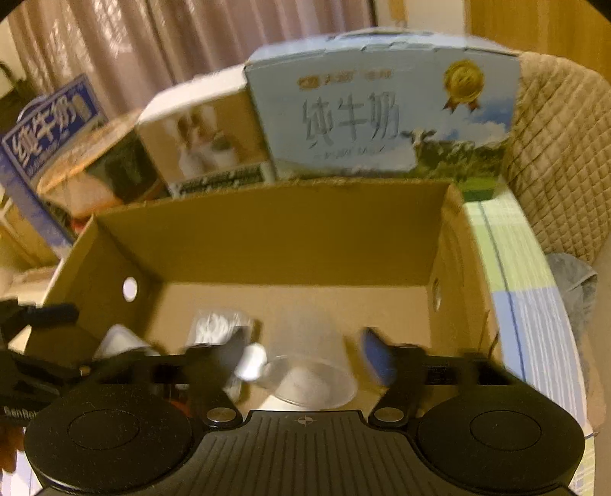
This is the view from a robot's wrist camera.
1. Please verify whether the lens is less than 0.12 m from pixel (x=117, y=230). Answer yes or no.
no
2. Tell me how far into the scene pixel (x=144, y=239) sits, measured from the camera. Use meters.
0.257 m
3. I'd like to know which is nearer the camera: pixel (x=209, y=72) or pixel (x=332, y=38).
pixel (x=332, y=38)
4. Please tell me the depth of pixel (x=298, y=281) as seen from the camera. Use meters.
0.284 m
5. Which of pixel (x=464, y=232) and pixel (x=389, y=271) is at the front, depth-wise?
pixel (x=464, y=232)
